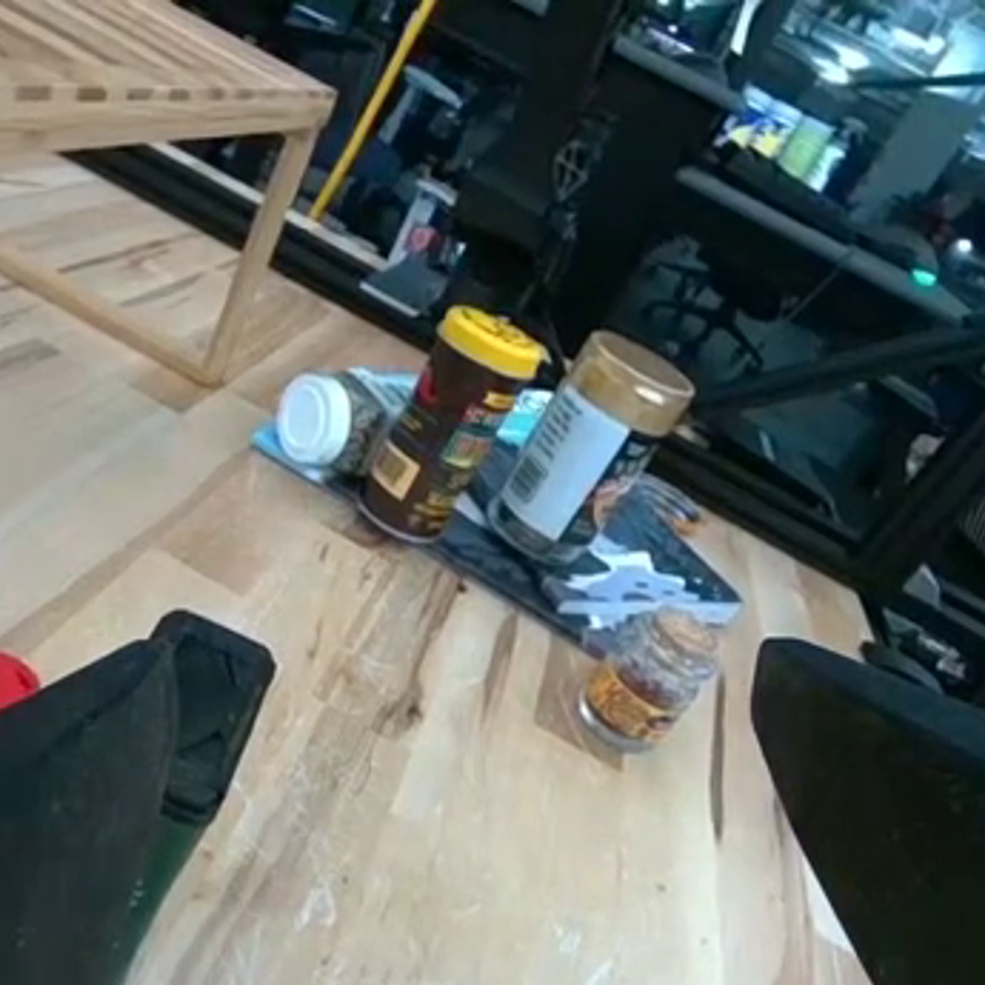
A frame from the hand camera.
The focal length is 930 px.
The jar seen at (483, 355) is roughly 4.3 cm across.
Measured from the camera, the jar seen at (483, 355) is 41.2 cm away.
Physically, the jar seen at (483, 355) is about 11.2 cm in length.
